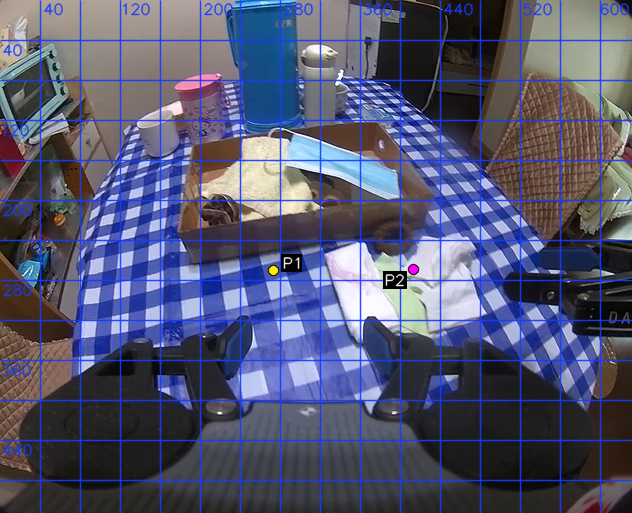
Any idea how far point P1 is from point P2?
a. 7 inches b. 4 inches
a.

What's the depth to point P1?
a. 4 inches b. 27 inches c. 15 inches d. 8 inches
c.

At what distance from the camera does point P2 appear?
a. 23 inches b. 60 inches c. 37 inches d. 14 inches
d.

